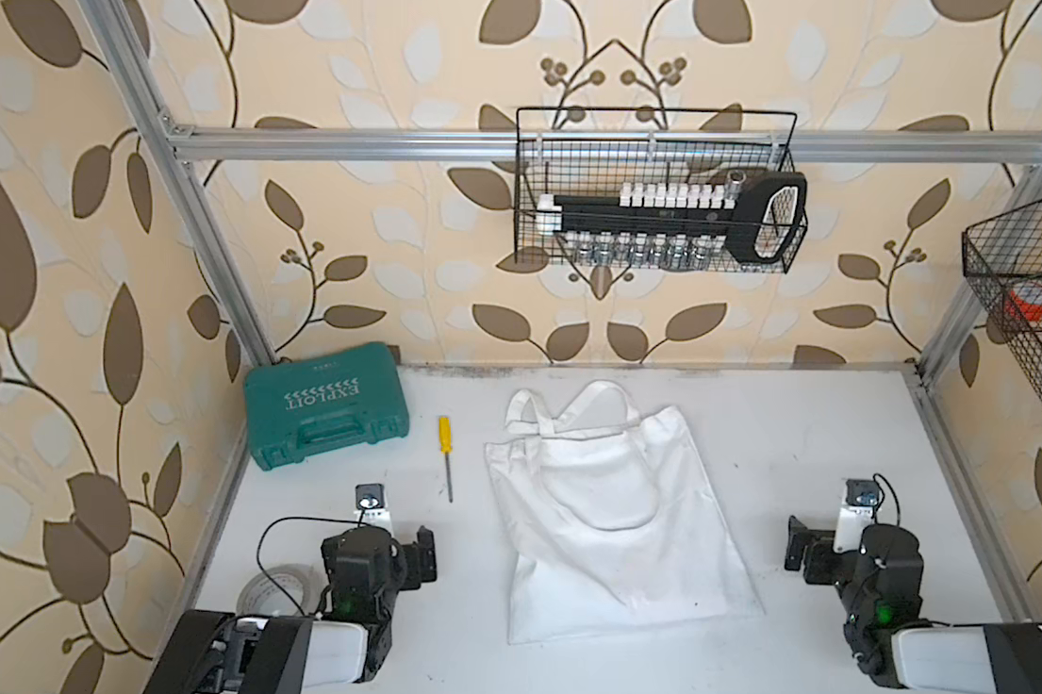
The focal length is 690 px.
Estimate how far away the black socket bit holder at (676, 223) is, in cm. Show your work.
Real size ≈ 10.2 cm
Edge pixels: (671, 183), (680, 263)
Size in the image = sqrt((680 - 671)^2 + (263 - 183)^2) = 81 px
Distance = focal length * real size / size in the image = 690 * 10.2 / 81 = 86.9 cm
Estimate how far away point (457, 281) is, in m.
1.123
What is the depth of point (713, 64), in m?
0.869
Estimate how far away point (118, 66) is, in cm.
84.2
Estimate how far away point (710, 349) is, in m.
1.223
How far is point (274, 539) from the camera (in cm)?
77.1
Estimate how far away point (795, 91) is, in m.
0.896
